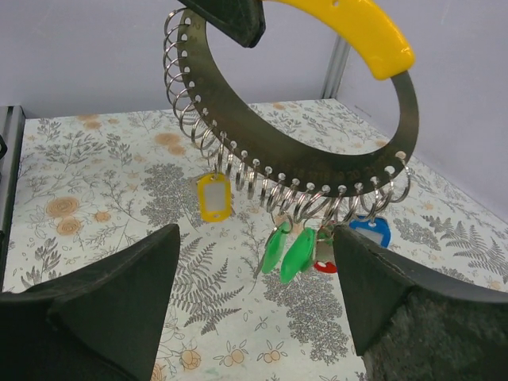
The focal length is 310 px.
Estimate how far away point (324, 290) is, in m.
0.364
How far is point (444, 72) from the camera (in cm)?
58.6
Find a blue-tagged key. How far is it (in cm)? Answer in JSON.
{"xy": [376, 230], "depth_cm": 15.2}
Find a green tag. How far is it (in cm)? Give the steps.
Pixel: (297, 261)
Edges: (289, 250), (311, 265)
Size in the image = sqrt((311 - 289)**2 + (265 - 250)**2) = 27 px
Real size ~ 1.5 cm
Depth = focal length * real size / size in the image = 310 * 1.5 / 27 = 17.2 cm
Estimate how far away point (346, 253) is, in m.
0.127
